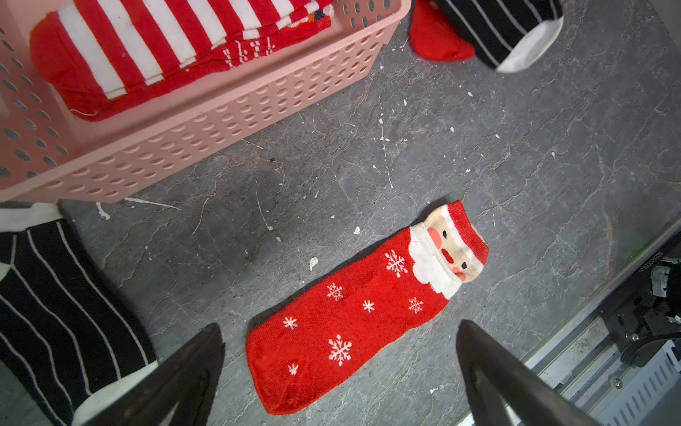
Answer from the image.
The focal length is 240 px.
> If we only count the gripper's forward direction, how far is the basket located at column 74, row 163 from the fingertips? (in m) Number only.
0.063
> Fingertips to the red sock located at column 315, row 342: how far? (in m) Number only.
0.134
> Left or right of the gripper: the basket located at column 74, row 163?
left
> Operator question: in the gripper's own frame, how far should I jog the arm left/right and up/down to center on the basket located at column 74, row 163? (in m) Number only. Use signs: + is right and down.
(-0.145, -0.048)
